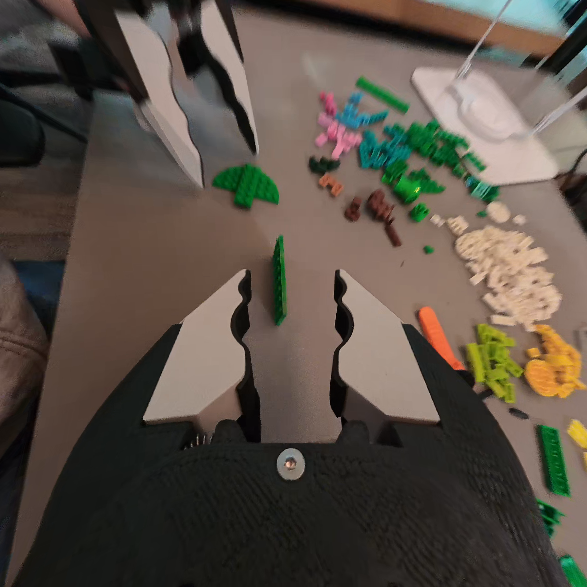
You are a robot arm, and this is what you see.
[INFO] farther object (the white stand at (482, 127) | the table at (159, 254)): white stand
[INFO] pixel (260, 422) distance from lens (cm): 17.3
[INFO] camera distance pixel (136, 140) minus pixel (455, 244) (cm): -3.7
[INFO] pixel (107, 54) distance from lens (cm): 15.0
